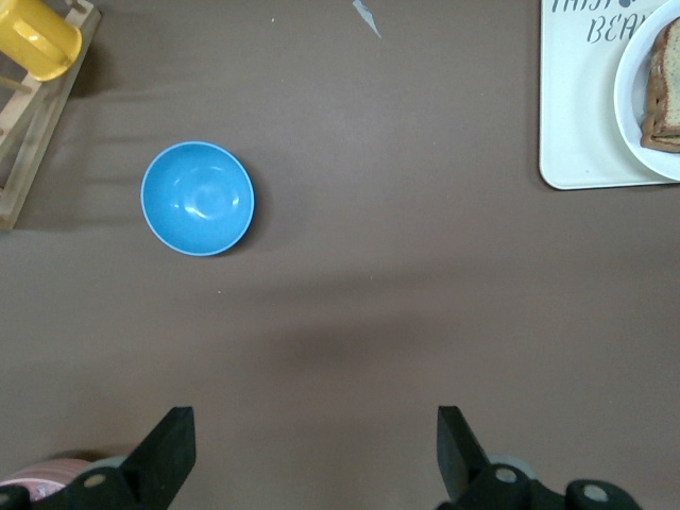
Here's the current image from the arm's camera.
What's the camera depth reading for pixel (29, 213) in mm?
533 mm
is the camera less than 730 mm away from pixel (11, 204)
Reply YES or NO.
YES
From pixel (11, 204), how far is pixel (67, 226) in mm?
65 mm
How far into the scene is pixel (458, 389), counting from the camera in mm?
568 mm
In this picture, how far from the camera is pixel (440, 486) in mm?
588 mm
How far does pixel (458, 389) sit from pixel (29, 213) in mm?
619 mm
